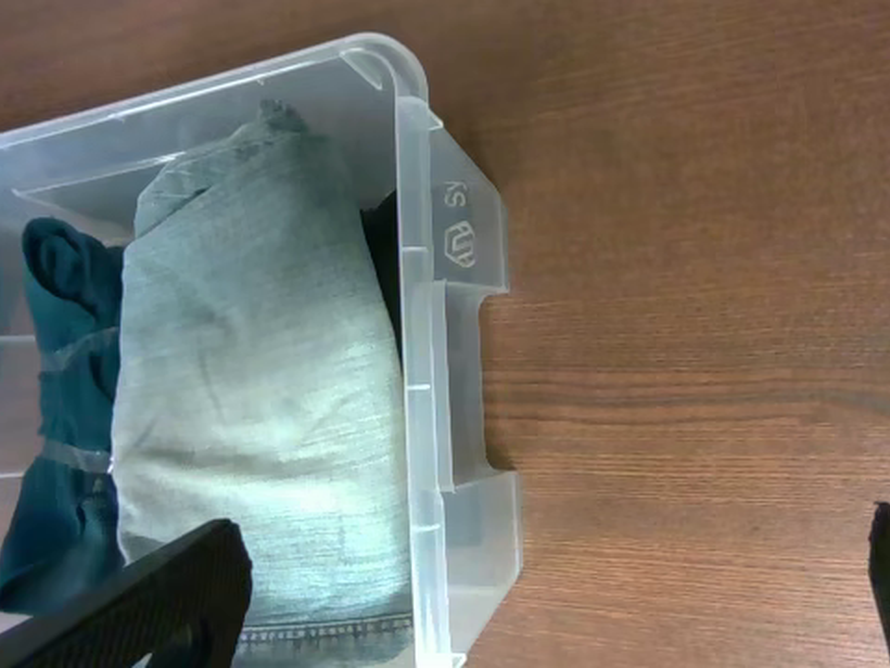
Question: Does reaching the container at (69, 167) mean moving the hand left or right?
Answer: left

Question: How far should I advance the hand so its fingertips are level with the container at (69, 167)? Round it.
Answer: 0.25 m

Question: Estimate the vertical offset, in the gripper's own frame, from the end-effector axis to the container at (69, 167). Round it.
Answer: up by 0.02 m

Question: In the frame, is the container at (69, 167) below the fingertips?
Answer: no

